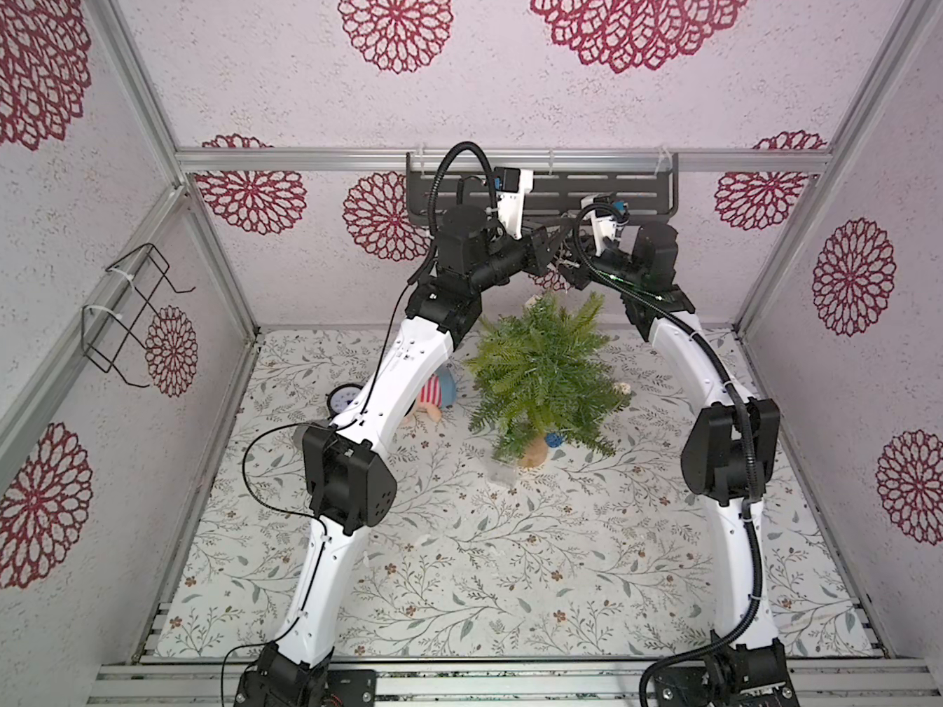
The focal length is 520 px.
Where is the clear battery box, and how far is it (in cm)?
(494, 471), 96.2 cm
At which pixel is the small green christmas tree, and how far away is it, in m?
(541, 373), 0.764 m
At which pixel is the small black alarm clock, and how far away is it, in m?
(342, 395), 1.075 m
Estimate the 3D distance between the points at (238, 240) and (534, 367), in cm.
71.9
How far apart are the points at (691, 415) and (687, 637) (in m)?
0.441
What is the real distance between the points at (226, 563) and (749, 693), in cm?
80.8
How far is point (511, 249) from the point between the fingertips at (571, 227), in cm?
11.9
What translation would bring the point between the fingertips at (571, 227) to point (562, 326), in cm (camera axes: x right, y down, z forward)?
-0.8, 14.5, 2.8
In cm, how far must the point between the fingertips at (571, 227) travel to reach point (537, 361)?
20.6
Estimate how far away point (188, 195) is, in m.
0.971
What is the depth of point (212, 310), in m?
1.126
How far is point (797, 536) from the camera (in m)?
0.917
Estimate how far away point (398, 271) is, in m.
1.158
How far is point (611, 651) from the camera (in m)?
0.800
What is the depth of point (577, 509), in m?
0.947
